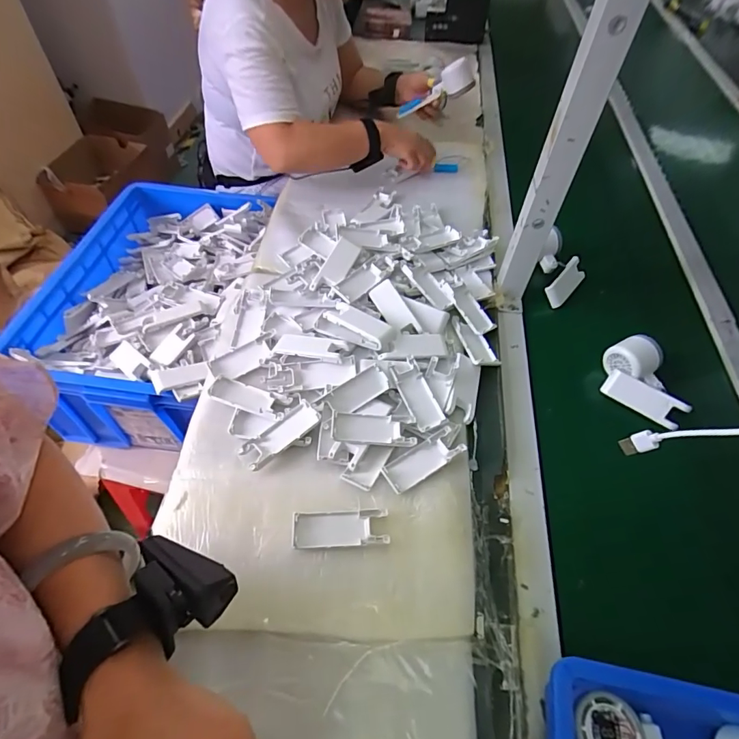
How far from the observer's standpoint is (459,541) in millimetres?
493

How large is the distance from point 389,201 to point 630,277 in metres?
0.454

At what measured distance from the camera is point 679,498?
1.834ft

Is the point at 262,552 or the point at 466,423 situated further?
the point at 466,423

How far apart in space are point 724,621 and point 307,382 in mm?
555

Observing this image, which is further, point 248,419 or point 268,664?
point 248,419

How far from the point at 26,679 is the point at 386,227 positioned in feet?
2.236

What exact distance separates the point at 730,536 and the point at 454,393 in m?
0.358

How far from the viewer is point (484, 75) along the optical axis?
120.3 cm

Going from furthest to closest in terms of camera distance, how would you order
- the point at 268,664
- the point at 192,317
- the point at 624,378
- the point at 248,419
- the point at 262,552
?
1. the point at 192,317
2. the point at 624,378
3. the point at 248,419
4. the point at 262,552
5. the point at 268,664

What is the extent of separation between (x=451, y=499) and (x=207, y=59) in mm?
879

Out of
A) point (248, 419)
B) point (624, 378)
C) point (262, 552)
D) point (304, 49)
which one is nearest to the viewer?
point (262, 552)

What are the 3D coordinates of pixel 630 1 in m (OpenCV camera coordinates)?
(0.252, -0.354, 0.424)

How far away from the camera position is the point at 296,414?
561 millimetres

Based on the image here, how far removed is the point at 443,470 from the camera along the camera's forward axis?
0.534m

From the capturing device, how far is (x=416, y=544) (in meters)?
0.485

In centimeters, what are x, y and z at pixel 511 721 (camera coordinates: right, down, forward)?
(13.1, 32.6, 40.7)

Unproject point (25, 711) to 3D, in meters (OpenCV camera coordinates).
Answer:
(-0.165, 0.164, 0.211)

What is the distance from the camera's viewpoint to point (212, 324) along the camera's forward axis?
726mm

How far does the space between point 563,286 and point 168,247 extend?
2.526ft

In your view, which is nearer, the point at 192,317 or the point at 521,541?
the point at 521,541

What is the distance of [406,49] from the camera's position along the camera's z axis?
1.435 meters

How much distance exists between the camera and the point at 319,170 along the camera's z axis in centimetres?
84.6
